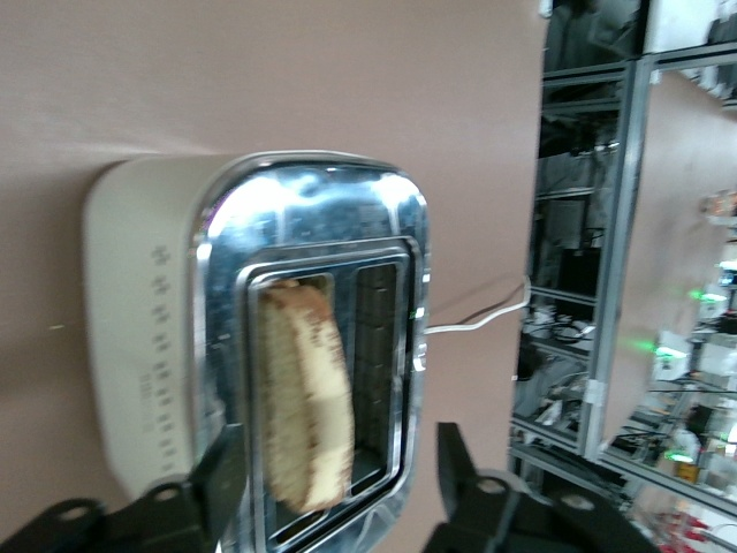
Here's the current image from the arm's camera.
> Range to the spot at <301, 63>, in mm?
396 mm.
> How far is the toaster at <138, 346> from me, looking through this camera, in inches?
8.8 in.
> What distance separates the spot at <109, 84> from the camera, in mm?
292 mm.
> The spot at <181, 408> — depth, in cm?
19.4 cm.
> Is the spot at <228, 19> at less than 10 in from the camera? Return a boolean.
False
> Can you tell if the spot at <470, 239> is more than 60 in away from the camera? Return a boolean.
False
